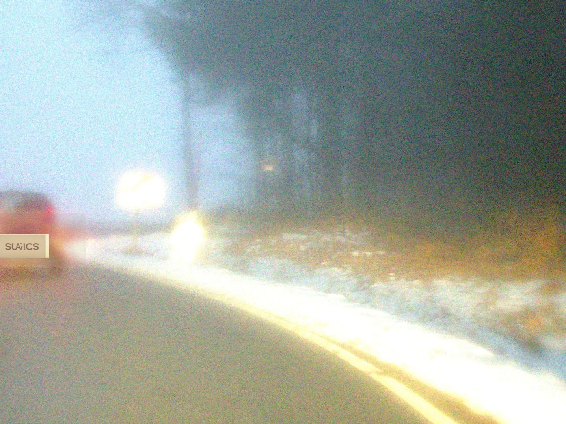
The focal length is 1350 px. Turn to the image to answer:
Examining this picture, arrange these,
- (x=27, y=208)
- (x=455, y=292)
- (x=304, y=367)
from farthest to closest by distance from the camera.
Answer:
(x=27, y=208), (x=455, y=292), (x=304, y=367)

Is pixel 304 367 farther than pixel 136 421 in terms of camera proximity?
Yes

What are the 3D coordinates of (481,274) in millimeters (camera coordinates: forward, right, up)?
(19958, 2937, -921)

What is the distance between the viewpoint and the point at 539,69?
19932 millimetres

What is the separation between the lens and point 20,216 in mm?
20521

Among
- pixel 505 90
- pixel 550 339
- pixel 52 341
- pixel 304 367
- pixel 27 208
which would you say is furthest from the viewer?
pixel 505 90

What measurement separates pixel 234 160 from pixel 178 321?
10.8m

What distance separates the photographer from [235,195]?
25.4 meters

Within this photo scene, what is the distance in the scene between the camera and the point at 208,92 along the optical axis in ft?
83.2

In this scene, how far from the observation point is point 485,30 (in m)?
21.6

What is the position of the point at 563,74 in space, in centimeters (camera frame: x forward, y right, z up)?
(2014, 419, 204)

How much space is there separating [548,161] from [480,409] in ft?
40.7

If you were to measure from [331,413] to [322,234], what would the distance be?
2142 cm

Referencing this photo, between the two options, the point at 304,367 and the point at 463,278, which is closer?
the point at 304,367

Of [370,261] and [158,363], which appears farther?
[370,261]

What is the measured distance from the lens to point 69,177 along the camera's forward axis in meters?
25.1

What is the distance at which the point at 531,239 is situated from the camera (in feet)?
75.3

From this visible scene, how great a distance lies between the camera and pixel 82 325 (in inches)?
569

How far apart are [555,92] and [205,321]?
8179 millimetres

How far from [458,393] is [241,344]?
11.2ft

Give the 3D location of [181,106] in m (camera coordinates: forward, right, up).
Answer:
(25.25, -1.90, 1.96)

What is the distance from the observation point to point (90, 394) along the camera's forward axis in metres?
9.85

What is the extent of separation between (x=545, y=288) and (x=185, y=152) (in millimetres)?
9454
